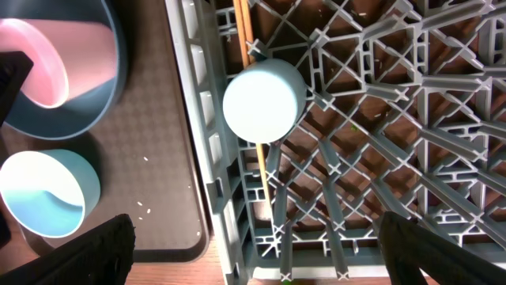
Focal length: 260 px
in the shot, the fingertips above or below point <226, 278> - above
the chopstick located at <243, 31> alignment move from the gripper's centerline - 9 mm to the left; 65 mm up
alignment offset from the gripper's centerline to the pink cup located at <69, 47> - 171 mm to the left; 52 mm up
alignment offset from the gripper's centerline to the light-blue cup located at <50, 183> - 293 mm to the left; 137 mm down
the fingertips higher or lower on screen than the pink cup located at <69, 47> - lower
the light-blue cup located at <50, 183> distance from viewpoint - 369 mm
